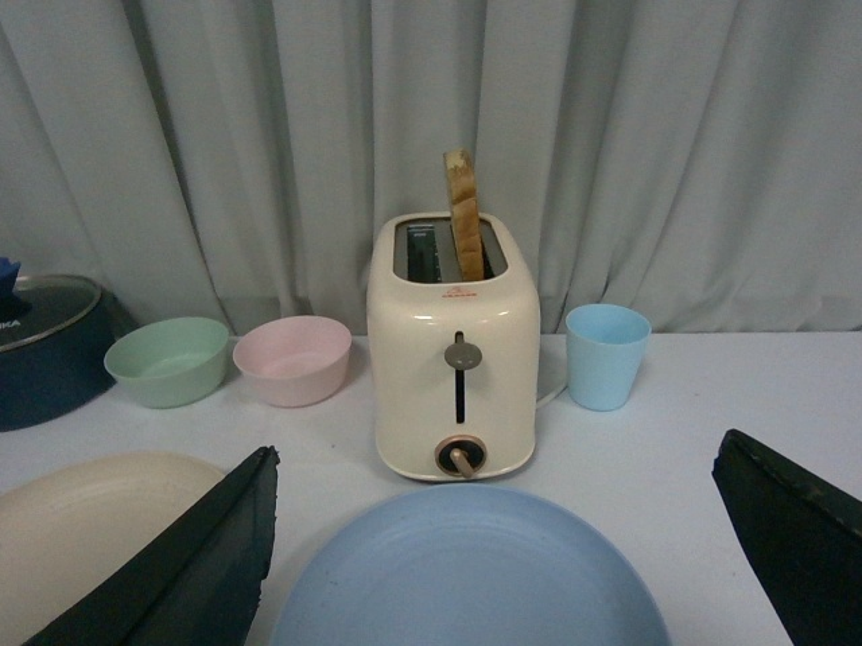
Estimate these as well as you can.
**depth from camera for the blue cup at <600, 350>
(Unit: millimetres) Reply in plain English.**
From where the picture was taken, the blue cup at <600, 350> is about 452 millimetres away.

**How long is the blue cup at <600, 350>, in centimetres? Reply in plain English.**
Tip to tip, the blue cup at <600, 350> measures about 9.8 centimetres.

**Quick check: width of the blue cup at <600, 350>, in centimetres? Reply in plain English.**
The span of the blue cup at <600, 350> from edge to edge is 6.3 centimetres.

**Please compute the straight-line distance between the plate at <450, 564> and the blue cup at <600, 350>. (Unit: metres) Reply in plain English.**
The Euclidean distance from the plate at <450, 564> to the blue cup at <600, 350> measures 0.213 metres.

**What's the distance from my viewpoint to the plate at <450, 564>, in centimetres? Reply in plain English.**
The z-distance from the camera to the plate at <450, 564> is 35.6 centimetres.

